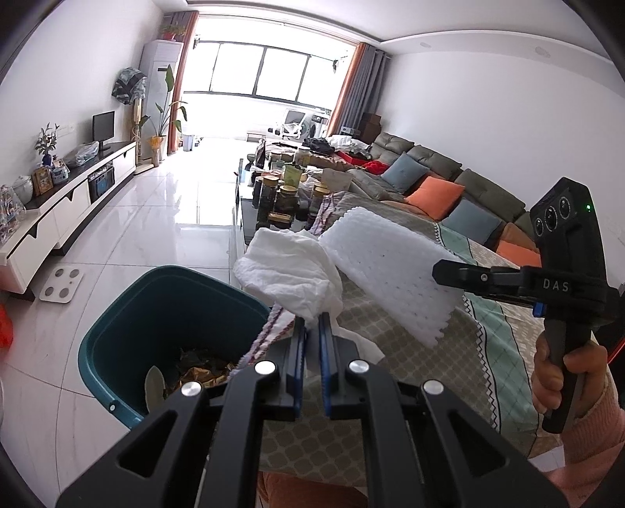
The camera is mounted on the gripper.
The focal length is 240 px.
Looking at this photo, what's the depth of the spot at 269,83? -> 3.50 meters
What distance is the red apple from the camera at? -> No red apple in view, so I can't say.
Point to the teal bin. -> 129,313
Locate the crumpled tissue with one point. -> 287,276
